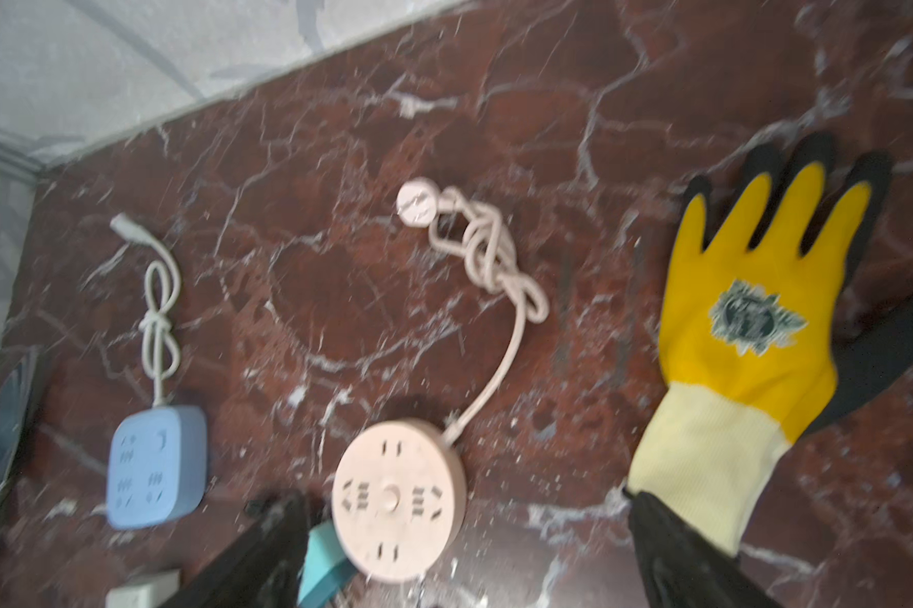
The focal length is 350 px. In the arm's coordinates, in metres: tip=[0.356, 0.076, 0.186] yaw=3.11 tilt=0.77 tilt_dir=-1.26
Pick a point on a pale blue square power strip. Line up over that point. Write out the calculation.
Pale blue square power strip: at (158, 462)
Where the gripper would land: (542, 443)
Offset right in the picture: about -0.357 m
Offset up in the picture: about -0.026 m
Picture right, in the arm's axes = (cos(yaw), sin(yaw)) = (cos(3.11), sin(3.11)) = (-1.000, 0.032)
Picture up, in the arm's axes = (-sin(yaw), cos(yaw)) = (-0.032, -1.000)
Move = offset right * picture right + offset up * picture up = -0.357 * (-1.000, 0.032) + (-0.026) * (-0.032, -1.000) = (0.358, 0.015) m
Target = tip + move = (0.356, 0.076) + (0.358, 0.015) = (0.714, 0.091) m
Length of the move = sqrt(0.358^2 + 0.015^2) = 0.358 m
Lined up to begin with (within 0.02 m)? 0.358 >= 0.02, so no
